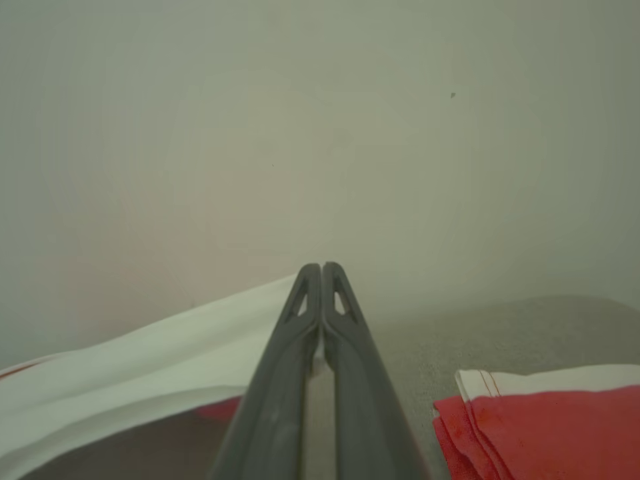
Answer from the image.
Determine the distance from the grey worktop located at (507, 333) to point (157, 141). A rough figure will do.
Just about 46 cm.
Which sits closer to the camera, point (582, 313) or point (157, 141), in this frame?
Point (582, 313) is nearer.
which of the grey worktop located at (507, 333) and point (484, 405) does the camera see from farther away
I think the grey worktop located at (507, 333).
